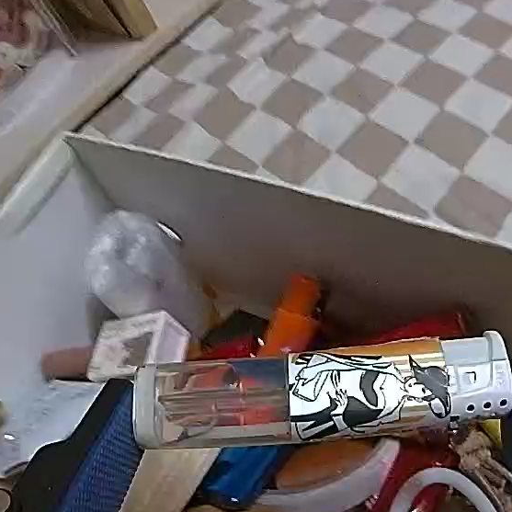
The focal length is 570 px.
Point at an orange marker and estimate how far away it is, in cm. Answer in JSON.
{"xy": [293, 305], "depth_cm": 22.6}
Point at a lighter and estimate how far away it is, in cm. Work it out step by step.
Location: (321, 400)
Endpoints: (317, 351), (325, 440)
Size in pixels = √((325 − 317)² + (440 − 351)²) = 89 px
True size ≈ 1.8 cm
Distance from the camera = focal length × true size ÷ size in pixels = 570 × 1.8 ÷ 89 = 11.5 cm
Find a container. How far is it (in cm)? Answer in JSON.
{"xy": [385, 226], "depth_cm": 18.2}
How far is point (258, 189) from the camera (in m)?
0.20
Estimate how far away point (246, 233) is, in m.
0.23
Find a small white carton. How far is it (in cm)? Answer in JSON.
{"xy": [136, 347], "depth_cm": 23.2}
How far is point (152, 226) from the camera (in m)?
0.24
